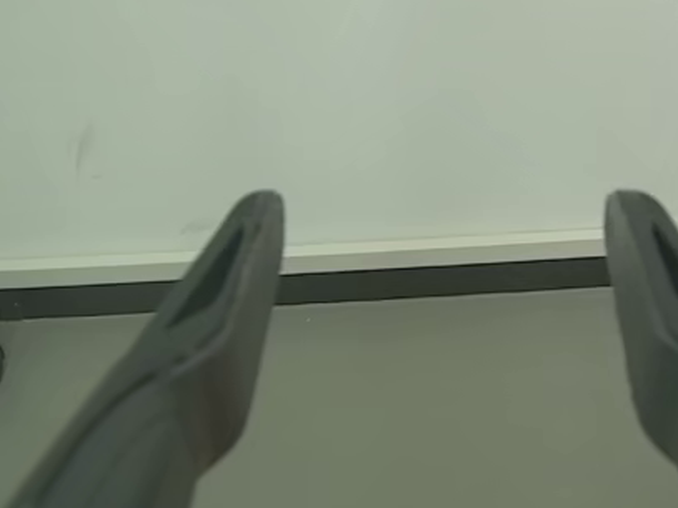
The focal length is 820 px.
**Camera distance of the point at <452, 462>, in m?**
0.657

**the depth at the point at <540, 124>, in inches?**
26.8

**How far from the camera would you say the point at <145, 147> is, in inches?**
27.8

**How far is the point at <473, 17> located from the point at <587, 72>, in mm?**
111

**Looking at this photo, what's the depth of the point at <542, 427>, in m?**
0.672

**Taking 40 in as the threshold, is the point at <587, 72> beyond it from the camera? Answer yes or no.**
No

